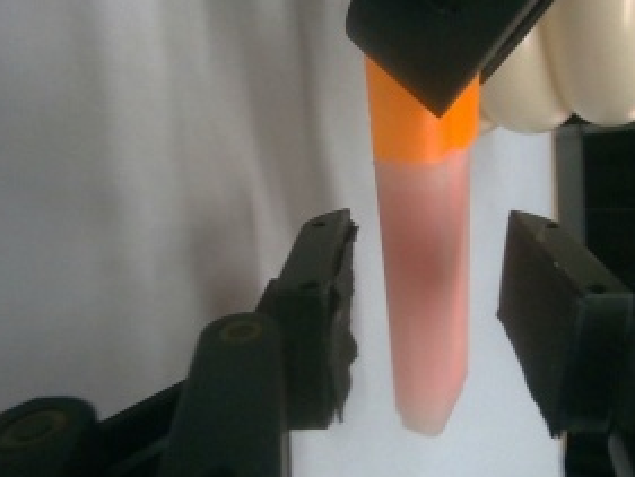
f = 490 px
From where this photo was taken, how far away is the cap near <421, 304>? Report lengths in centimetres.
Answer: 10.9 centimetres
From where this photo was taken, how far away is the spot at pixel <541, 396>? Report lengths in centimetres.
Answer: 7.9 centimetres
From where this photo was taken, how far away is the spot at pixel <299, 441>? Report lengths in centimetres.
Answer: 16.6 centimetres
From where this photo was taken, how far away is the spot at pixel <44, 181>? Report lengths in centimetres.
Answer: 10.6 centimetres
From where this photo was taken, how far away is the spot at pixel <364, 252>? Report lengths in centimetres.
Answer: 19.3 centimetres
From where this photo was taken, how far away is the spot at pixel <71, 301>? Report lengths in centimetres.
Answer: 11.1 centimetres
